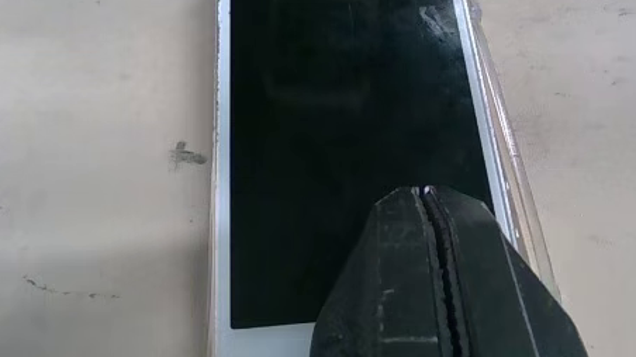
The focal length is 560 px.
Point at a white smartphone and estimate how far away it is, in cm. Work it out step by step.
Pixel: (349, 87)
Edge pixels: (214, 158), (501, 164)
Apparent size = √((501 − 214)² + (164 − 158)²) = 287 px
Real size ≈ 5.6 cm
Depth = focal length × real size ÷ apparent size = 560 × 5.6 ÷ 287 = 10.9 cm
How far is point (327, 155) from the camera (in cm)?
10.8
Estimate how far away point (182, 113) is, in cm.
12.5
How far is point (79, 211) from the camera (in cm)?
11.5
